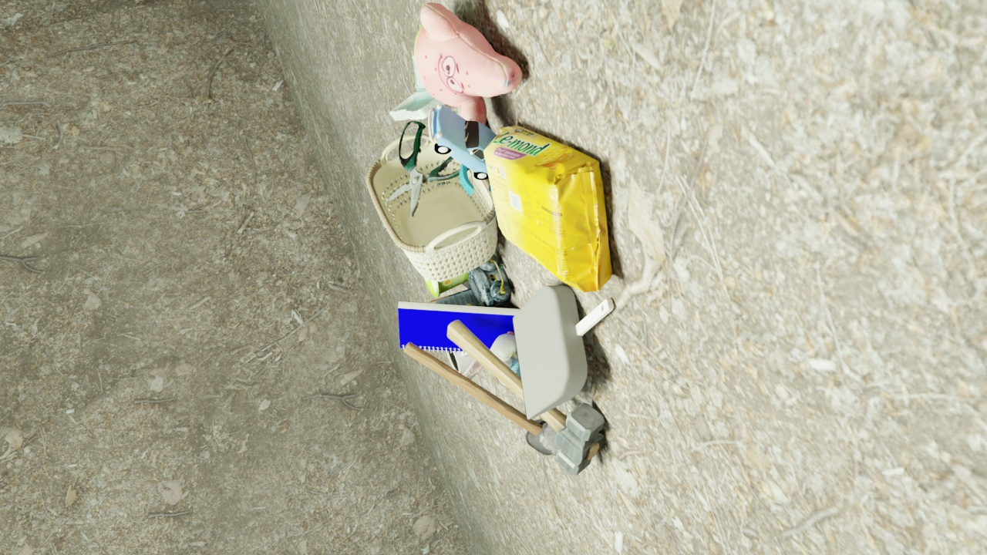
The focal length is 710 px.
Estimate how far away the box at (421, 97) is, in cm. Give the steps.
Endpoints: (414, 56), (389, 114)
Real size ≈ 10.9 cm
Size in pixels = √((414 - 389)² + (114 - 56)²) = 63 px
Distance = focal length · real size / size in pixels = 710 · 10.9 / 63 = 122.8 cm
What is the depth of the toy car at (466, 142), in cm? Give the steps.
Endpoints: (433, 109), (485, 178)
Real size ≈ 11.8 cm
Size in pixels = √((485 - 433)² + (178 - 109)²) = 86 px
Distance = focal length · real size / size in pixels = 710 · 11.8 / 86 = 97.4 cm
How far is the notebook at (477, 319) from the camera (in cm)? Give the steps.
Endpoints: (398, 324), (515, 331)
Real size ≈ 21.3 cm
Size in pixels = √((515 - 398)² + (331 - 324)²) = 117 px
Distance = focal length · real size / size in pixels = 710 · 21.3 / 117 = 129.3 cm
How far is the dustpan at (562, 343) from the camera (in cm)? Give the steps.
Endpoints: (571, 289), (527, 416)
Real size ≈ 18.7 cm
Size in pixels = √((571 - 527)² + (416 - 289)²) = 134 px
Distance = focal length · real size / size in pixels = 710 · 18.7 / 134 = 99.1 cm
